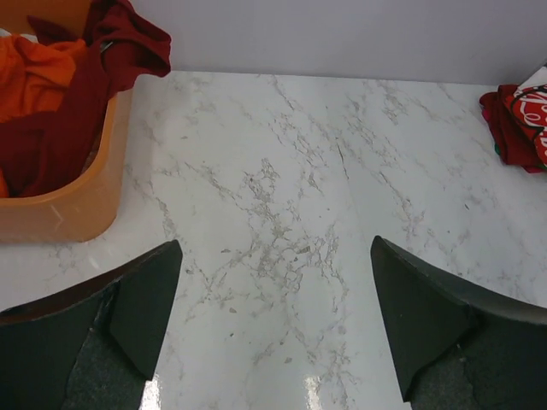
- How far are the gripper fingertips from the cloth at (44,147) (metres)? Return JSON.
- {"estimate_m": 0.385}
